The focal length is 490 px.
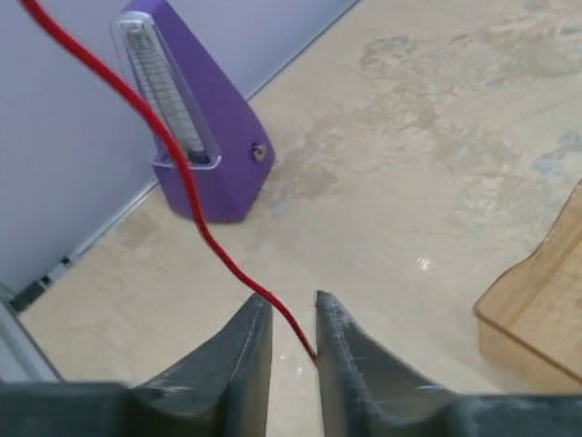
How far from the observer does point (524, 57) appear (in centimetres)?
52.6

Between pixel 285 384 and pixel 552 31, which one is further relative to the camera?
pixel 552 31

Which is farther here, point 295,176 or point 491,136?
point 295,176

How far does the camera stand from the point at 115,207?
2.007ft

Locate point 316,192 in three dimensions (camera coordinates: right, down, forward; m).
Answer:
(0.026, -0.026, 0.493)

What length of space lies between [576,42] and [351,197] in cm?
29.6

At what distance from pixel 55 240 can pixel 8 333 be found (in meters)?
0.121

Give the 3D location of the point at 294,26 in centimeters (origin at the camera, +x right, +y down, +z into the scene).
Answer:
(0.5, -27.0, 70.5)

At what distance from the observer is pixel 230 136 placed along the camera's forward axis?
1.539 ft

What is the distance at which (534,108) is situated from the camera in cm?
47.8

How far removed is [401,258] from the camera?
1.374 feet

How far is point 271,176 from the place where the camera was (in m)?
0.526

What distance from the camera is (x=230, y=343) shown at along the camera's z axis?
0.100 metres

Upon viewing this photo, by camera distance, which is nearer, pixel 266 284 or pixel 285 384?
pixel 285 384

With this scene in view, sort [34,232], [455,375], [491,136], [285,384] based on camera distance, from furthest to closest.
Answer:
[34,232] → [491,136] → [285,384] → [455,375]

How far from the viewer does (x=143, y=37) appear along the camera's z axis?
0.395m

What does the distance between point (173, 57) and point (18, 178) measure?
0.782 ft

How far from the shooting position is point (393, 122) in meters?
0.523

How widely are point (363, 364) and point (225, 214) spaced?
16.27 inches

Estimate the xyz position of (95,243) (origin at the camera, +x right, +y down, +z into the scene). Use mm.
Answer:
(-219, 28, 548)

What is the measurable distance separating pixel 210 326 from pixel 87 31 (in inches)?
12.85

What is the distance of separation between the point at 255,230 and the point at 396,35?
0.320 metres

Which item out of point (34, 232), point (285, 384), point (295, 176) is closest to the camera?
point (285, 384)
